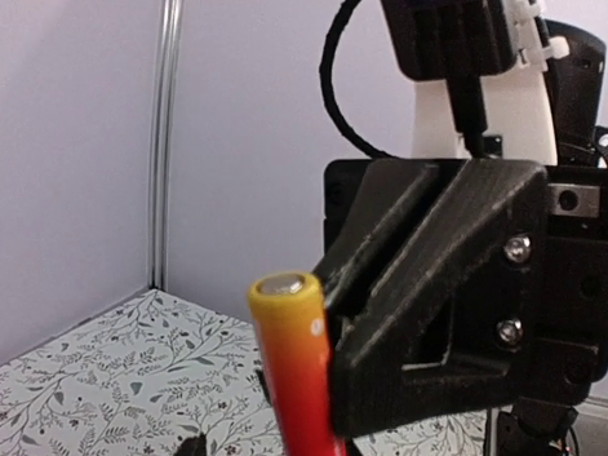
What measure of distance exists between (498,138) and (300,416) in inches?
4.22

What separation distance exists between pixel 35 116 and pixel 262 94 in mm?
397

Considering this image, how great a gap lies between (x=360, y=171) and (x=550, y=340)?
0.254 feet

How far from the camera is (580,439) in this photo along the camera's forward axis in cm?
56.8

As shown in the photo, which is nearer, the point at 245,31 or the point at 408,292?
the point at 408,292

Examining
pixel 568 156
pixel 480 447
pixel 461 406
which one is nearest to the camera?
pixel 461 406

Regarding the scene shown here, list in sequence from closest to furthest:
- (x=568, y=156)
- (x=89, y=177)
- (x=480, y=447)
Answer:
(x=568, y=156) → (x=480, y=447) → (x=89, y=177)

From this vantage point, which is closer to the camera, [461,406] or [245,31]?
[461,406]

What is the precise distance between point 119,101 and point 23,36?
24.1cm

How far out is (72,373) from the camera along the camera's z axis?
1.934ft

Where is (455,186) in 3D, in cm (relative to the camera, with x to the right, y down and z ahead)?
(3.5, -0.9, 9.8)

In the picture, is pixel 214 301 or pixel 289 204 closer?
pixel 289 204

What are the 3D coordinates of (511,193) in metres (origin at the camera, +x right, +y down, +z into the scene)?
(0.045, -0.008, 0.089)

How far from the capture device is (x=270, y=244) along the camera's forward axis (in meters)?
0.840

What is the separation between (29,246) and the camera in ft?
2.001

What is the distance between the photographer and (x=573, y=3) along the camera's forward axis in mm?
549

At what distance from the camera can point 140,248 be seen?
0.888 metres

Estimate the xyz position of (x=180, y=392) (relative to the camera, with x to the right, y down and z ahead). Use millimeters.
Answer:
(-182, 245, 607)

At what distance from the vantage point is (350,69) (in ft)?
2.326

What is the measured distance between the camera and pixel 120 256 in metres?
0.830

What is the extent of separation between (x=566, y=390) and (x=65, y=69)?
73.7cm

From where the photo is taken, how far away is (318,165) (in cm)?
76.9

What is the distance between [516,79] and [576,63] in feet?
0.217
